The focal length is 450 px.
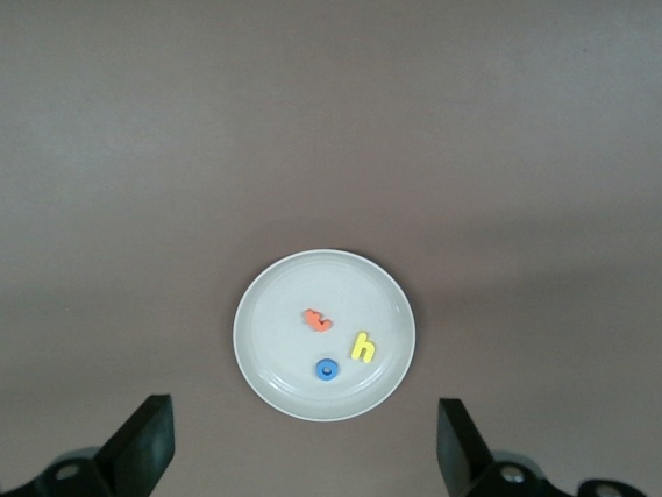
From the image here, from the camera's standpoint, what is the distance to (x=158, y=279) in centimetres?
50.2

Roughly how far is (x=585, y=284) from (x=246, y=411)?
0.42 meters

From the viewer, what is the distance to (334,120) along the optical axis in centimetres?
46.8

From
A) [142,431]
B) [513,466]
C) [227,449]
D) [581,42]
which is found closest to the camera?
[513,466]

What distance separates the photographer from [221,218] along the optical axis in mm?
488

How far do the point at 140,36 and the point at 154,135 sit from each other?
0.10 metres

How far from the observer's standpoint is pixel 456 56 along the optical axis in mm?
456

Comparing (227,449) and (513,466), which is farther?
(227,449)

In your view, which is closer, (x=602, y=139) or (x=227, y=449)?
(x=602, y=139)

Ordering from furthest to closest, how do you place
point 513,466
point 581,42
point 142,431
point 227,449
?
point 227,449
point 581,42
point 142,431
point 513,466

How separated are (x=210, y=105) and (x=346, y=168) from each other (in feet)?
0.51

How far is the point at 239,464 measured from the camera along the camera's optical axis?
21.53 inches

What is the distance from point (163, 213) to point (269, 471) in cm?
33.3

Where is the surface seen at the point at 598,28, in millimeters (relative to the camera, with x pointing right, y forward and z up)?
(275, 451, 226)

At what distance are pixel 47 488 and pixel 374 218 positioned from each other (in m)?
0.41

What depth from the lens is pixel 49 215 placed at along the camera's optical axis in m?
0.49

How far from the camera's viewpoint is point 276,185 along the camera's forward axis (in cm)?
48.1

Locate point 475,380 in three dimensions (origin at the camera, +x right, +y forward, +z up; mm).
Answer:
(169, 524, -154)

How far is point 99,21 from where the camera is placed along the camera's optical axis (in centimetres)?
45.0

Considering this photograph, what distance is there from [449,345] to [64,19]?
0.53m

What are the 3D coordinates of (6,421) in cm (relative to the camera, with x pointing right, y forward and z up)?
(-38.3, 53.5, -20.4)

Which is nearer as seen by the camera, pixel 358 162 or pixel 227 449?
pixel 358 162

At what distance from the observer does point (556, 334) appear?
513mm
